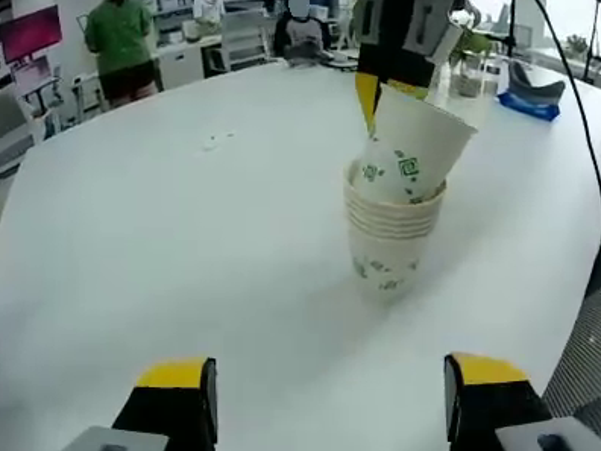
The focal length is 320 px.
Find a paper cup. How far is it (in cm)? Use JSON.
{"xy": [418, 141], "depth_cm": 18.8}
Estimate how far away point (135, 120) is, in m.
0.742
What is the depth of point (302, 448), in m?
0.174
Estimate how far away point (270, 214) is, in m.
0.382
